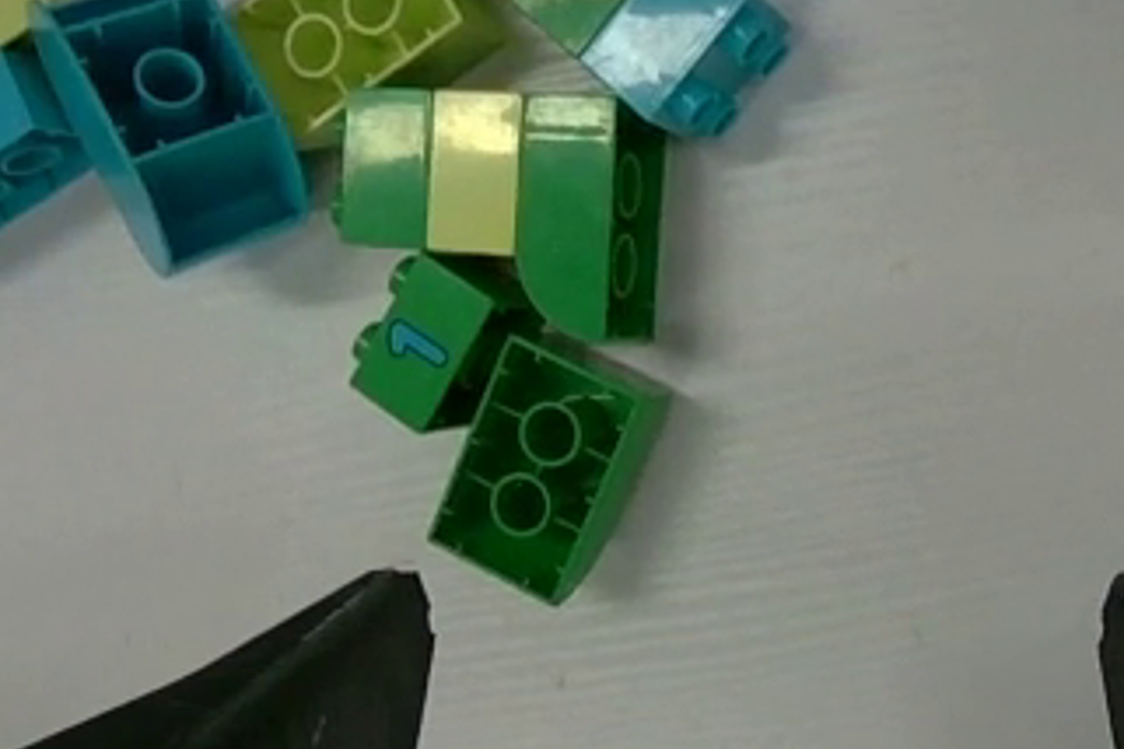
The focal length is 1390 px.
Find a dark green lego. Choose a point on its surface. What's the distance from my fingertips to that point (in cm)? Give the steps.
Where the fingertips would meet: at (759, 604), depth ≈ 14.9 cm
Dark green lego: at (551, 470), depth ≈ 28.0 cm
Forward = object depth − fingertip depth = 28.0 − 14.9 = 13.1 cm
Right of the fingertips ≈ -4.2 cm
Down from the fingertips ≈ -0.9 cm
Distance = √(forward² + right² + down²) = √(13.1² + (-4.2)² + (-0.9)²) = 13.8 cm
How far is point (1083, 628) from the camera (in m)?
0.275
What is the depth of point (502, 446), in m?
0.282
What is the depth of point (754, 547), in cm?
29.0
